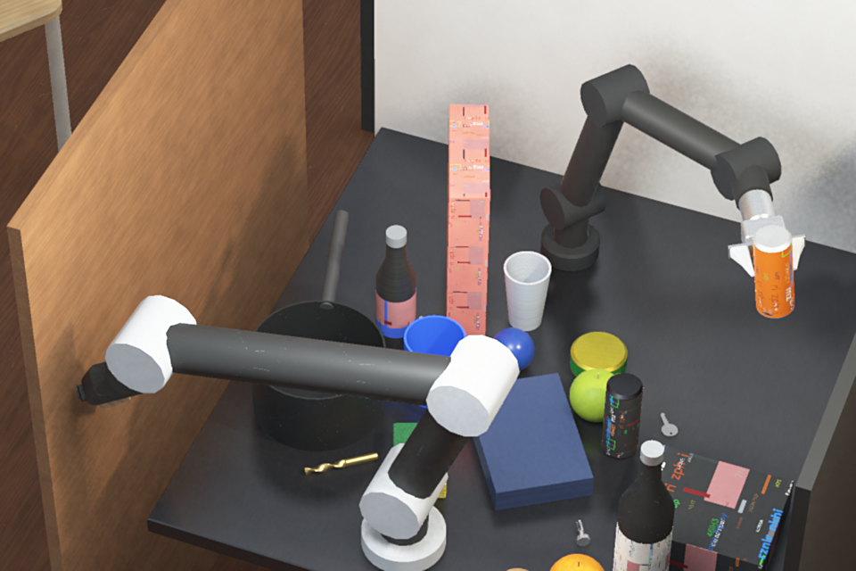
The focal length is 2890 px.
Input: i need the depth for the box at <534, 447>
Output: 4.17 metres.
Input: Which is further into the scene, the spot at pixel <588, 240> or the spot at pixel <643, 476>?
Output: The spot at pixel <588, 240>.
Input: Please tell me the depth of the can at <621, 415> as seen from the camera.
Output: 4.14 metres.
